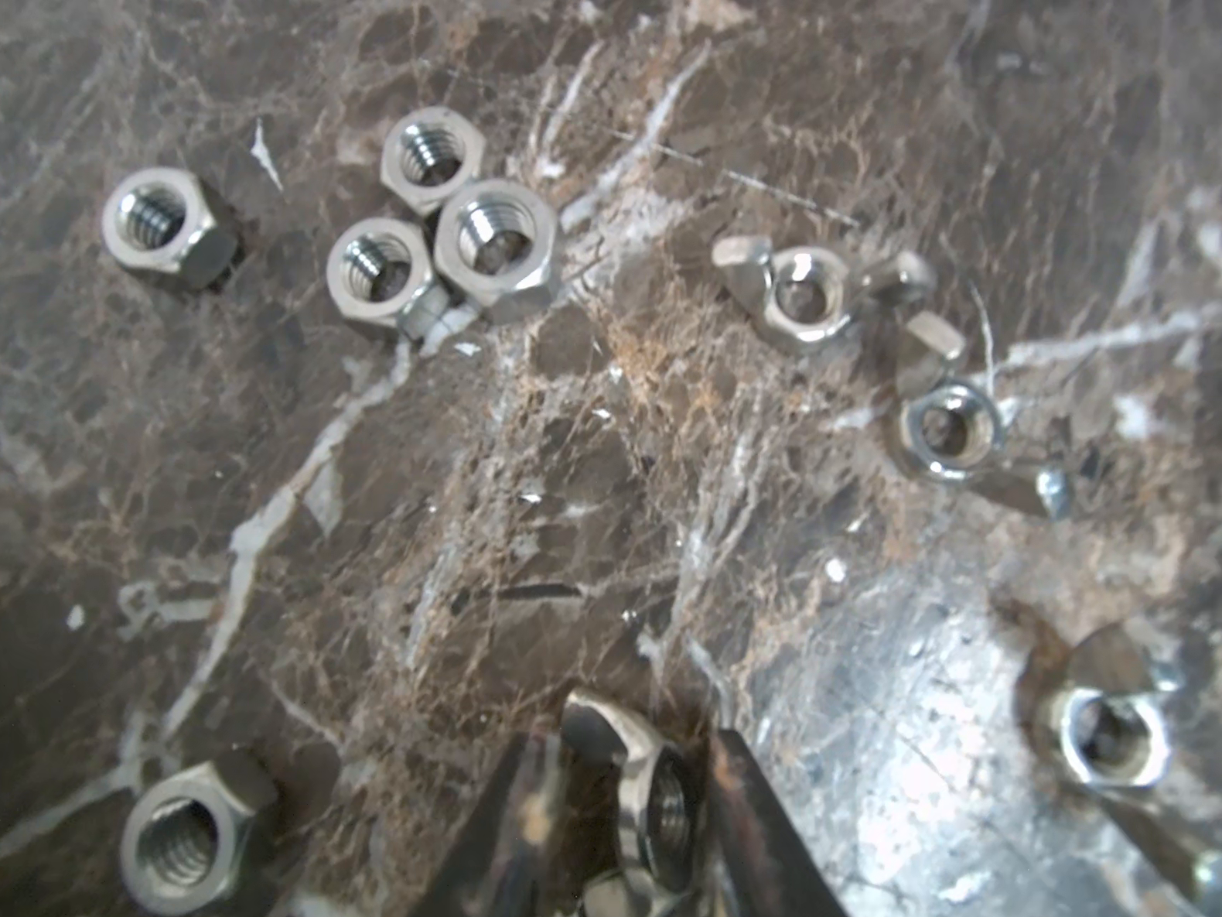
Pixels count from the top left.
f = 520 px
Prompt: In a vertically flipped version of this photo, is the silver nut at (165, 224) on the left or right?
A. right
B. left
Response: B

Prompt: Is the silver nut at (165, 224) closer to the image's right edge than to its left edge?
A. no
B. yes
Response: A

